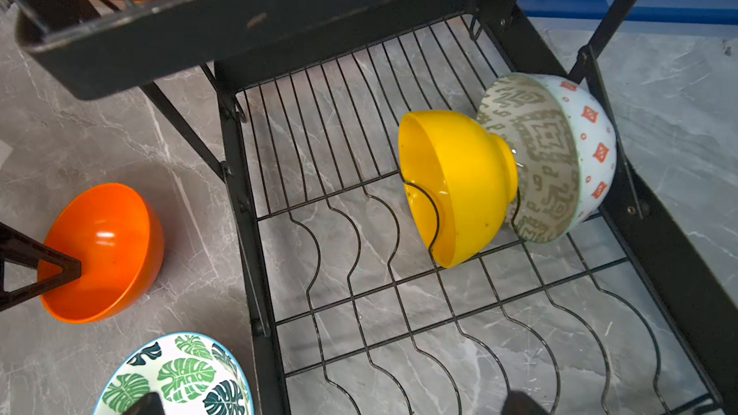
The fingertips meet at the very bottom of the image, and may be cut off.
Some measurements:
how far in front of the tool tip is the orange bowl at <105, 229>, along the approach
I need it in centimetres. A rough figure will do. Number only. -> 22
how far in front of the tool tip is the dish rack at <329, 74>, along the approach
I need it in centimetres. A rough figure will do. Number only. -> 35
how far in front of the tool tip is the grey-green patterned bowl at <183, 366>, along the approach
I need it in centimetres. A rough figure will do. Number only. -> 13
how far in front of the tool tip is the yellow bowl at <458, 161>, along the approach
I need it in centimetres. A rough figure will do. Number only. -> 14
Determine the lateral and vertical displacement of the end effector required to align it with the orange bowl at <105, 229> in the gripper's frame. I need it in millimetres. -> left: 222 / down: 68
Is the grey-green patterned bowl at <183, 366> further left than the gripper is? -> yes
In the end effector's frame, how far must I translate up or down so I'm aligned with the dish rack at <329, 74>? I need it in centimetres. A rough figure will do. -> up: 5
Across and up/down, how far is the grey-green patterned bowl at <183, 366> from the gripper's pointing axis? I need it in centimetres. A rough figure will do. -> left: 12 / down: 13
